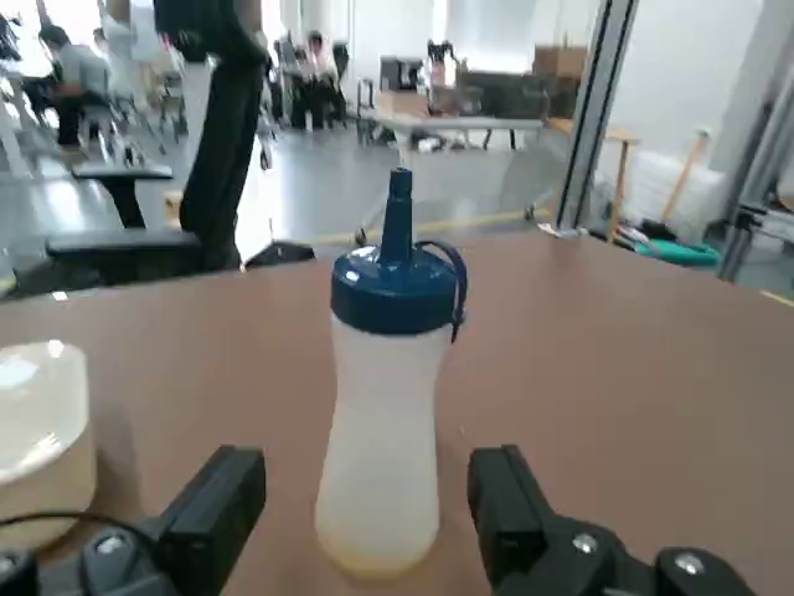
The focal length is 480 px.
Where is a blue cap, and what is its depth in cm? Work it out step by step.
Position in the image: (392, 288)
Edges: (396, 334), (407, 171)
Size in pixels = √((407 - 396)² + (334 - 171)²) = 163 px
True size ≈ 6.5 cm
Depth = focal length · true size / size in pixels = 480 · 6.5 / 163 = 19.1 cm
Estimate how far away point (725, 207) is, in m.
3.30
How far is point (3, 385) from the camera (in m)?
0.26
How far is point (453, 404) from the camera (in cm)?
37.8
